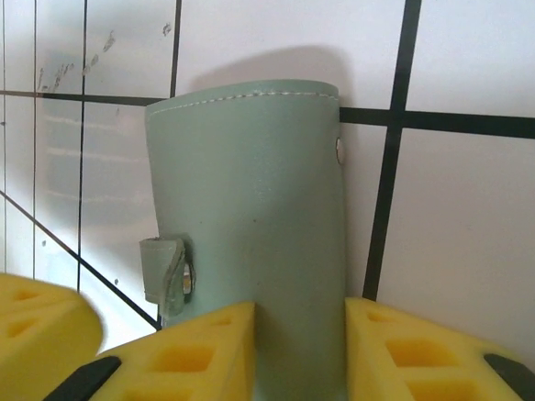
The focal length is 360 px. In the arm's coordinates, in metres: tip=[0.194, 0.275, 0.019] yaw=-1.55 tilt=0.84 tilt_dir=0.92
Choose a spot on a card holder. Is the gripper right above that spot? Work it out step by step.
Card holder: pixel (248, 227)
Where the gripper would land: (301, 318)
Gap right in the image ~ -0.006 m
Gap up in the image ~ 0.024 m
Image right, in the arm's axes = (cos(yaw), sin(yaw)) = (cos(-1.55), sin(-1.55)) = (0.021, -1.000)
Image up, in the arm's axes = (-sin(yaw), cos(yaw)) = (1.000, 0.021)
Move = gap right * image right + gap up * image up = -0.006 * (0.021, -1.000) + 0.024 * (1.000, 0.021) = (0.024, 0.007) m
New position = tip + move = (0.194, 0.275) + (0.024, 0.007) = (0.218, 0.282) m
Distance to move = sqrt(0.024**2 + 0.007**2) = 0.025 m
Lined up (within 0.02 m)? 0.025 >= 0.02, so no
